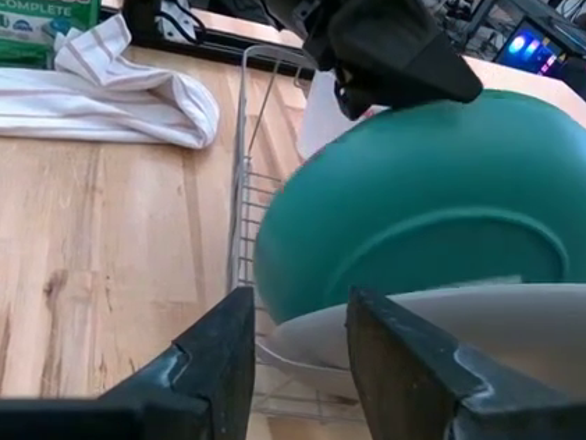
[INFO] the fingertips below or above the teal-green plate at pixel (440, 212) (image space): below
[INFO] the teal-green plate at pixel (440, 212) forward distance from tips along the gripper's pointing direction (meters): 0.136
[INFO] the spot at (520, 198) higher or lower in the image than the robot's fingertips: higher
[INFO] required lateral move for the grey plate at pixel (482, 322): right
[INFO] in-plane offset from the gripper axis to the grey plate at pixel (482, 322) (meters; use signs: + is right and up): (0.080, -0.039)
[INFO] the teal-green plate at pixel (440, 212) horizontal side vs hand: right
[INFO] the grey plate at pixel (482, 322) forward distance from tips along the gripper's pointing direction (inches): 2.5
